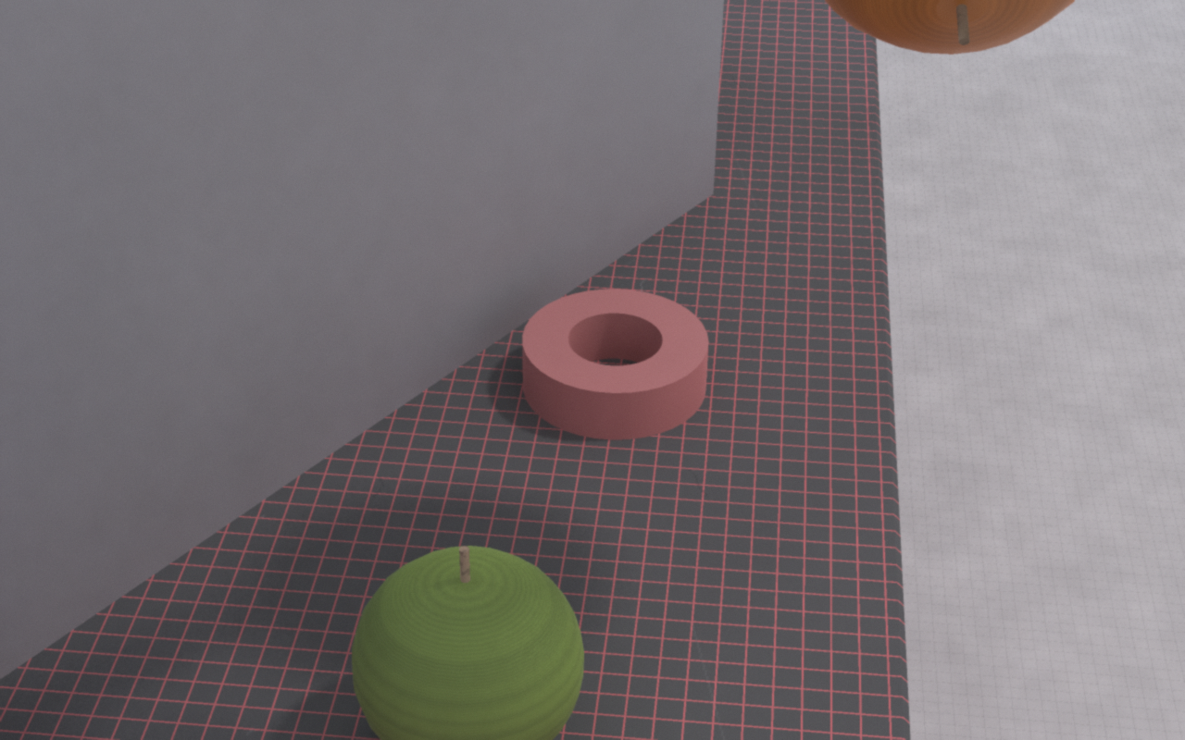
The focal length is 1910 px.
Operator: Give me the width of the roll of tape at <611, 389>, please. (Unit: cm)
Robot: 6.1 centimeters
